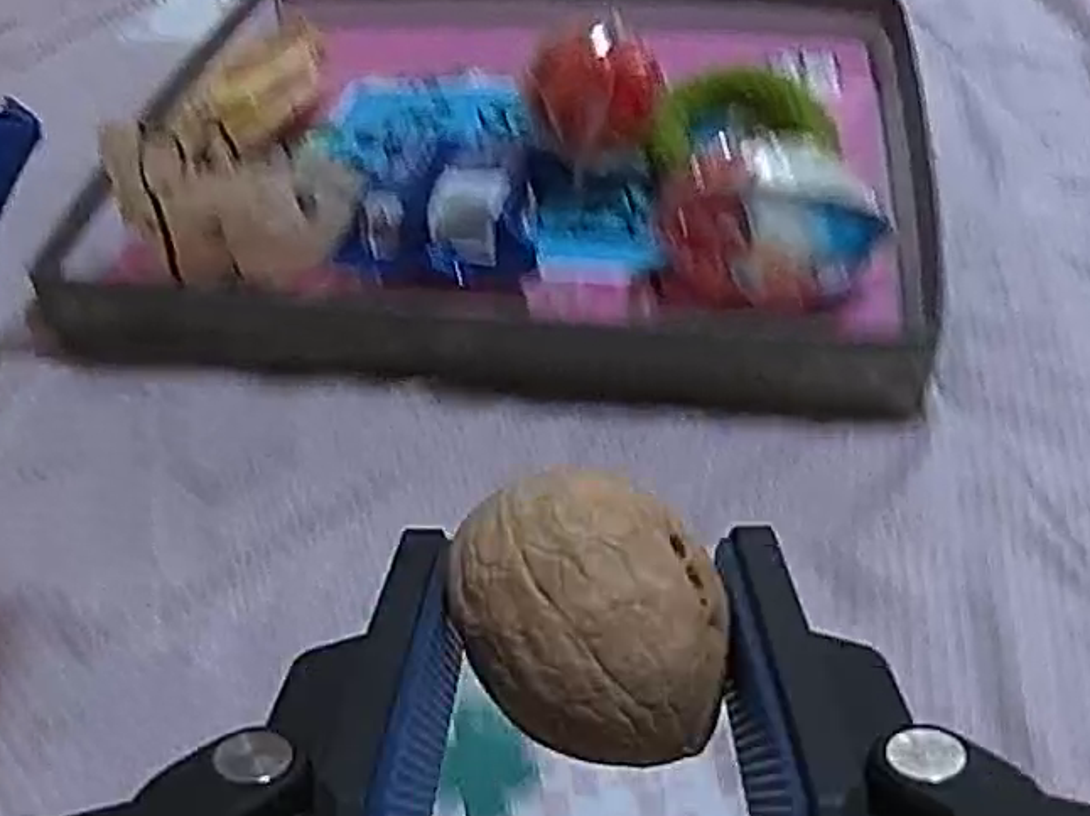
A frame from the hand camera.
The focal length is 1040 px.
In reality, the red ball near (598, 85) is 5 centimeters wide.
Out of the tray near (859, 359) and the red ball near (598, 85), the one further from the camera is the red ball.
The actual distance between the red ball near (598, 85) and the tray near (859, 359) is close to 13 centimeters.
